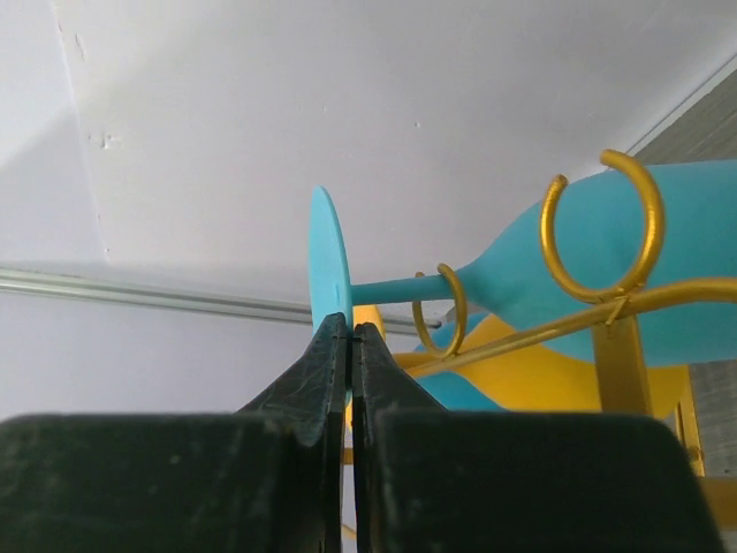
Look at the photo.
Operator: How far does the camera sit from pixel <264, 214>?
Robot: roughly 677 millimetres
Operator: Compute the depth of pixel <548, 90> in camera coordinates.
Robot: roughly 503 millimetres
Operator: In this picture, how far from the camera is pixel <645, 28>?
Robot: roughly 444 millimetres
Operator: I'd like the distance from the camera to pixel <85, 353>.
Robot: roughly 783 millimetres
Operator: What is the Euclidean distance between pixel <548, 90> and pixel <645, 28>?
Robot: roughly 94 millimetres
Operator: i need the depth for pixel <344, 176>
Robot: roughly 610 millimetres
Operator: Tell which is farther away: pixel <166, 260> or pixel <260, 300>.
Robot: pixel <260, 300>
